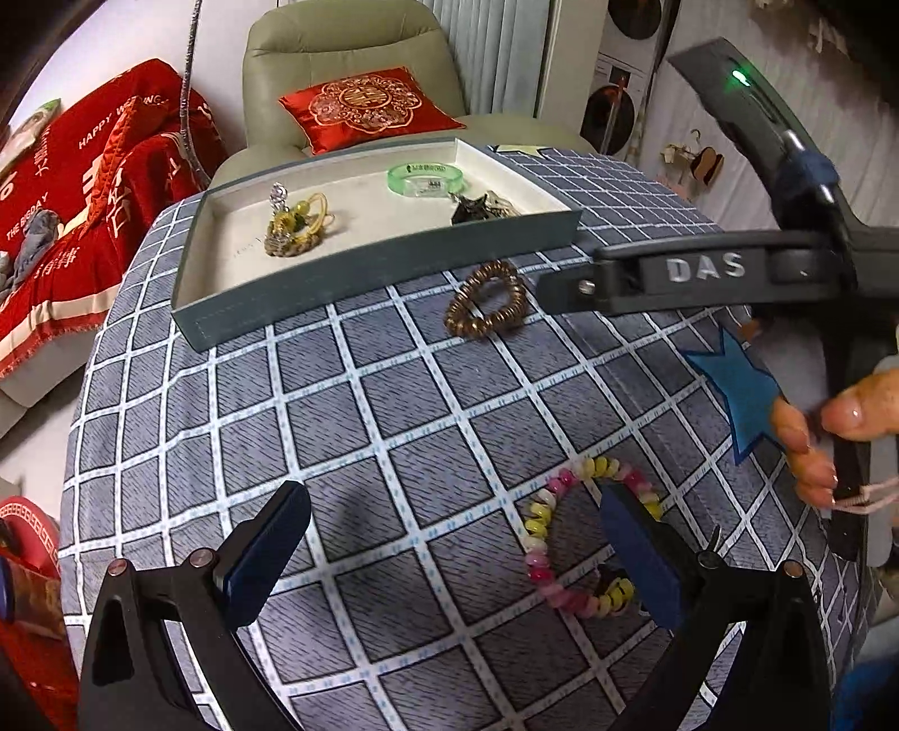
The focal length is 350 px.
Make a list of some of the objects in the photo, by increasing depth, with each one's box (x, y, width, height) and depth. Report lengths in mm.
pink yellow beaded bracelet: [523, 457, 139, 162], 110 mm
brown beaded bracelet: [444, 260, 83, 79], 185 mm
shallow grey box: [171, 139, 410, 212], 200 mm
green plastic wristband: [387, 163, 78, 34], 317 mm
red cushion: [279, 67, 186, 87], 655 mm

